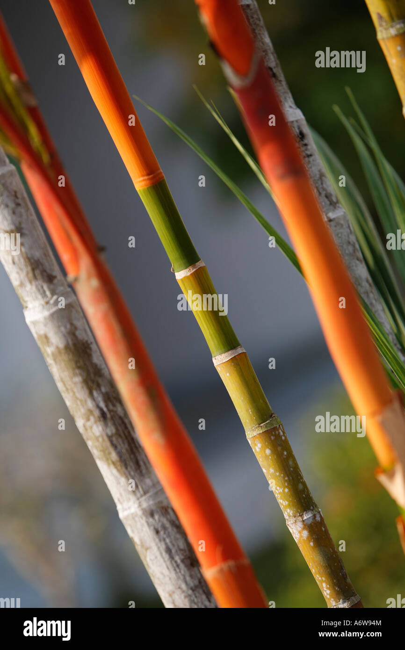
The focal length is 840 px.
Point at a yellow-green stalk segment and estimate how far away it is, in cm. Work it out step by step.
Pixel: (251, 404)
Edges: (151, 186), (346, 606)
Apparent size = sqrt((346 - 151)^2 + (606 - 186)^2) = 463 px
Physical size: about 44.0 cm
Distance = focal length * physical size / apparent size = 840 * 44.0 / 463 = 79.8 cm
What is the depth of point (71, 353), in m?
0.740
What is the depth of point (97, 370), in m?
0.742
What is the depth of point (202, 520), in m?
0.585
